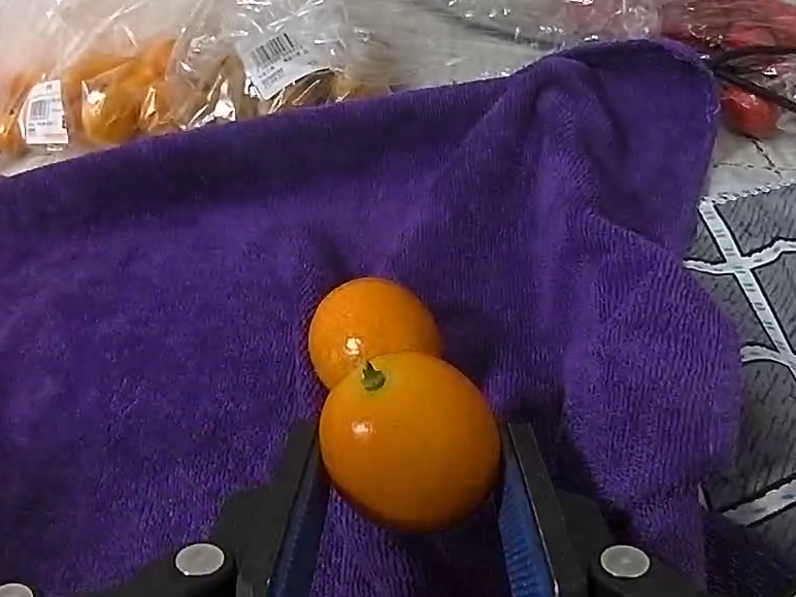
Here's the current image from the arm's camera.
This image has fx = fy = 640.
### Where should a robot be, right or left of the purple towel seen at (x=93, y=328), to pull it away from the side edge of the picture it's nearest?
right

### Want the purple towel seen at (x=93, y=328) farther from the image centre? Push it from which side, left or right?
right

